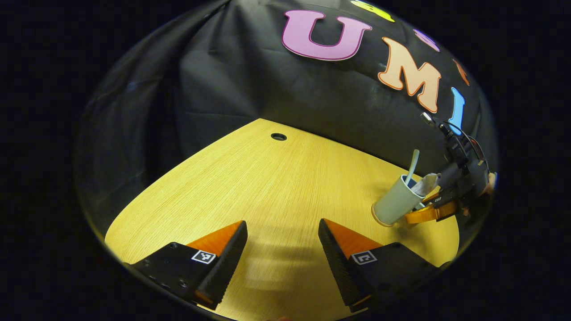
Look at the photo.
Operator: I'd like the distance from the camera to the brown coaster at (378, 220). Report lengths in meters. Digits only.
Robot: 0.231
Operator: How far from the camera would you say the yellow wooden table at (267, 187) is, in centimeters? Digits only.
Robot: 27.2
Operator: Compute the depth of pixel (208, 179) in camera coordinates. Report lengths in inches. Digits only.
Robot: 9.8
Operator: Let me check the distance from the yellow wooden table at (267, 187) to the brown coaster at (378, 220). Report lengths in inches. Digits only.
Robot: 9.7
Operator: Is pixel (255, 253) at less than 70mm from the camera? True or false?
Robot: False
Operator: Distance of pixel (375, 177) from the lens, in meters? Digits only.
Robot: 0.379
